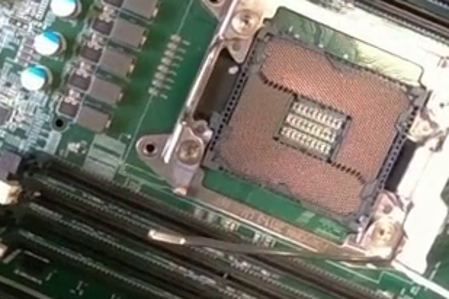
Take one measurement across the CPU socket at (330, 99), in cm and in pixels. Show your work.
True span ≈ 8.0 cm
Edges: (273, 234), (366, 17)
Apparent span = √((366 - 273)² + (234 - 17)²) = 236 px
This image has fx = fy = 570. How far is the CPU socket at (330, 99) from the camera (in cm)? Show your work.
Distance = focal length · true span / apparent span = 570 · 8.0 / 236 = 19.3 cm
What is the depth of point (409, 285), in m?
0.20
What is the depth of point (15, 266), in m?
0.18
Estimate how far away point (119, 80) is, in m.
0.20
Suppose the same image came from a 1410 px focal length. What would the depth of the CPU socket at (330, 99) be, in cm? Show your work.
Distance = focal length · true span / apparent span = 1410 · 8.0 / 236 = 47.8 cm
